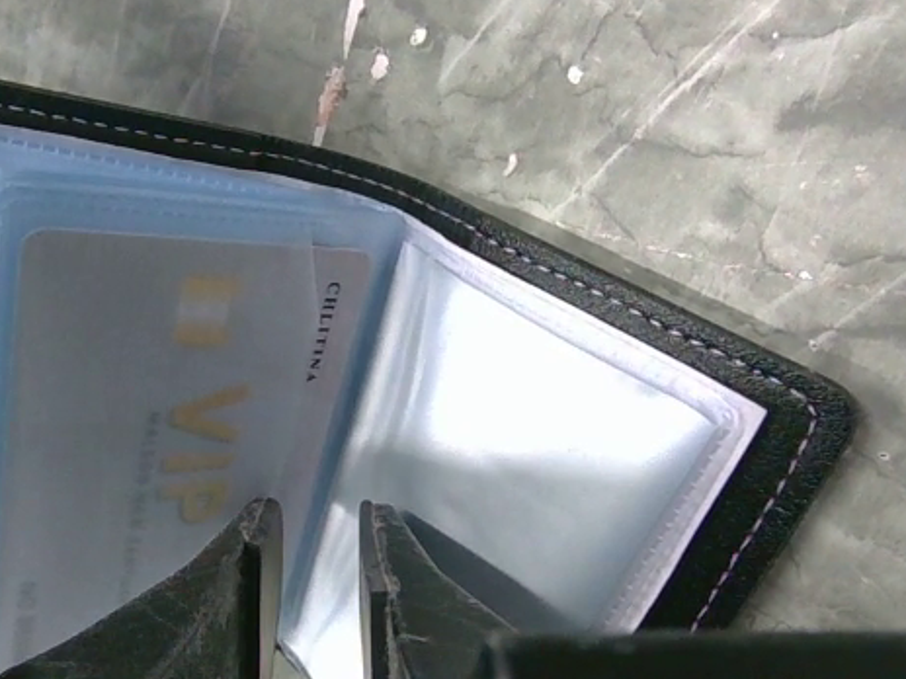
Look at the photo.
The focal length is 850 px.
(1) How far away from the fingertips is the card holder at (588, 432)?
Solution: The card holder at (588, 432) is 5.1 centimeters away.
